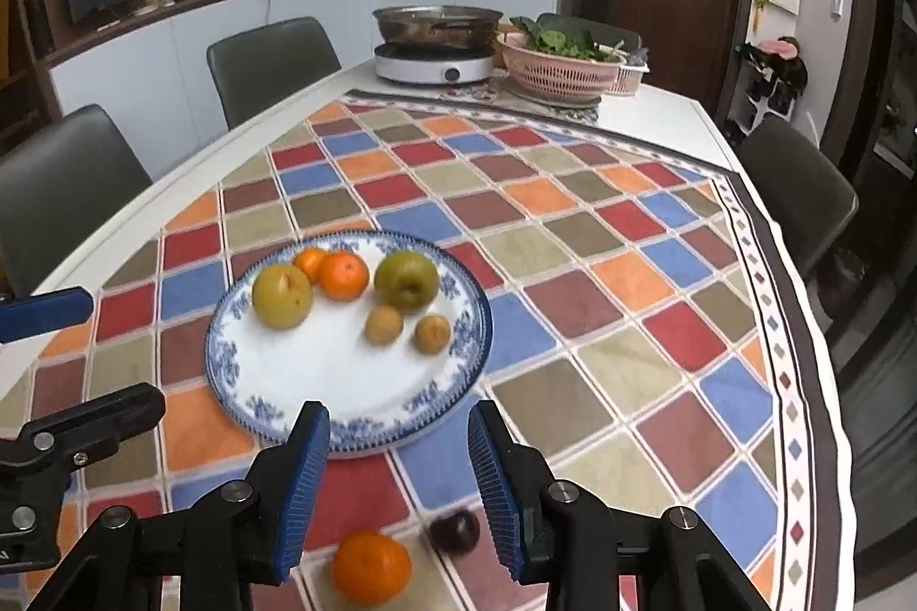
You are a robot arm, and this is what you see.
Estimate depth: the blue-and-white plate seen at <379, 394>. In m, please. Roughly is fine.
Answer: 0.28
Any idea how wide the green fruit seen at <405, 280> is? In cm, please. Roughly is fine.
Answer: 5
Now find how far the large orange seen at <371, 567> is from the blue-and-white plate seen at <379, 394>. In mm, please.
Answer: 124
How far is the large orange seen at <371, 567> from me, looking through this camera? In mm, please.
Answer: 173
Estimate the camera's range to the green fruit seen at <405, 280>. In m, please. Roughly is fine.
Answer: 0.30
